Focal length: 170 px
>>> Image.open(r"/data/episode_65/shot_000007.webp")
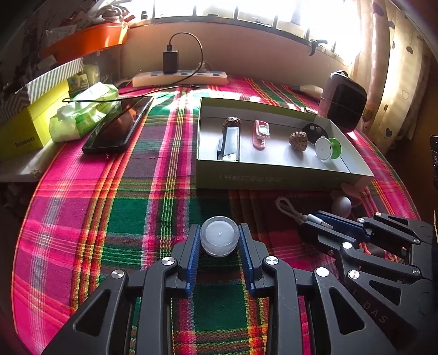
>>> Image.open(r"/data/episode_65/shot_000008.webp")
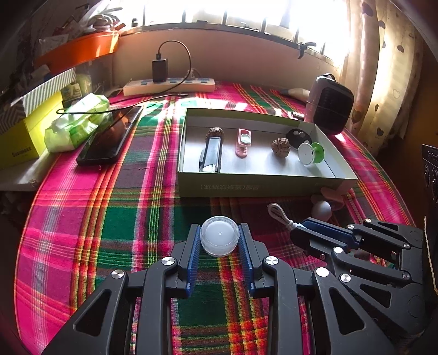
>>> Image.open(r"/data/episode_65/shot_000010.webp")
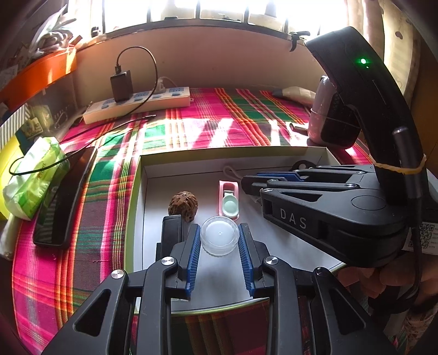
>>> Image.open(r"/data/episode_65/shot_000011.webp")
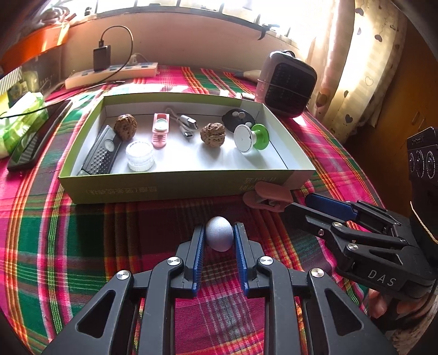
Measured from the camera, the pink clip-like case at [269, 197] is 0.14 m away.
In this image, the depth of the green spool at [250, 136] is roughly 0.18 m.
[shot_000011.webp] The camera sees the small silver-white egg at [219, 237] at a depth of 0.11 m.
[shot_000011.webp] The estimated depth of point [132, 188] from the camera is 0.11 m.
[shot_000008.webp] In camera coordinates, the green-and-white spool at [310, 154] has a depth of 0.22 m.
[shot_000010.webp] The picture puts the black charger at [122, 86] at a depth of 0.27 m.
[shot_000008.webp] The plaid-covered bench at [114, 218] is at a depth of 0.15 m.
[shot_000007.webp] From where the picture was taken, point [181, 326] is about 0.08 m away.
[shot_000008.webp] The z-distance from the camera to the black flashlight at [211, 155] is 0.18 m.
